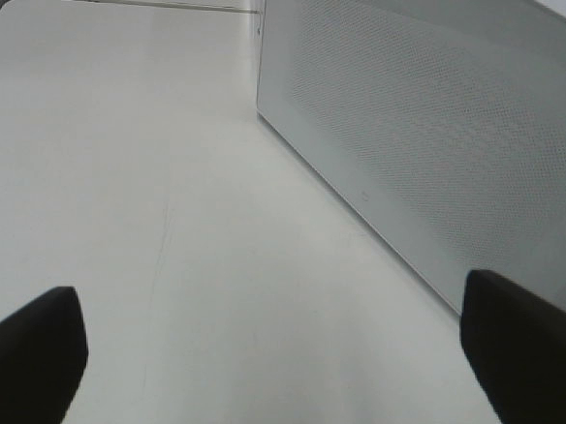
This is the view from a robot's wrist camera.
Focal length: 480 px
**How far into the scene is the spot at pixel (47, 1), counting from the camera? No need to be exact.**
26 inches

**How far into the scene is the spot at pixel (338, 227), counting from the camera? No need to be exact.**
18 inches

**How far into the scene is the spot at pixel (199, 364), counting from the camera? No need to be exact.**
14 inches

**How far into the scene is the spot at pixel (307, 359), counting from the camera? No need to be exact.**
15 inches

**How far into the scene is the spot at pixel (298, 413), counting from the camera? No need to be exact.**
14 inches

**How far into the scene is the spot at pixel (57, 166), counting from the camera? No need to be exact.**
19 inches

